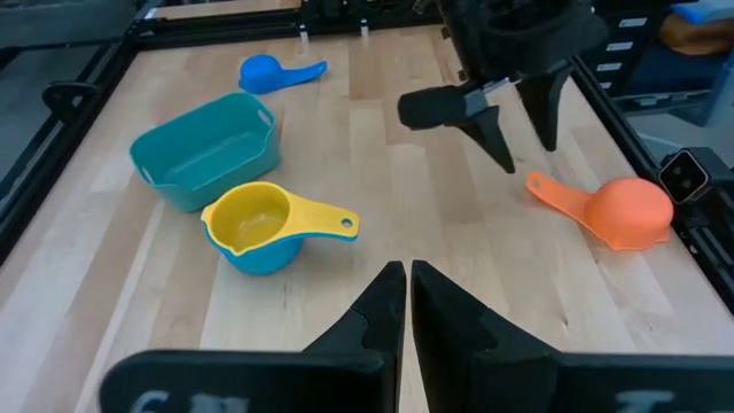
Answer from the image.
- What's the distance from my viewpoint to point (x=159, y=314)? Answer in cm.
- Somewhere near 35 cm.
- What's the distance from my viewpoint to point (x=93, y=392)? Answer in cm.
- Somewhere near 31 cm.
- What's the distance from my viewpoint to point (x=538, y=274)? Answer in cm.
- Somewhere near 35 cm.
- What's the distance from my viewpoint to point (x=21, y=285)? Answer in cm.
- Somewhere near 38 cm.
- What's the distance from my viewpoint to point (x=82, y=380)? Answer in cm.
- Somewhere near 32 cm.
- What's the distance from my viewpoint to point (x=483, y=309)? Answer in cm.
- Somewhere near 7 cm.
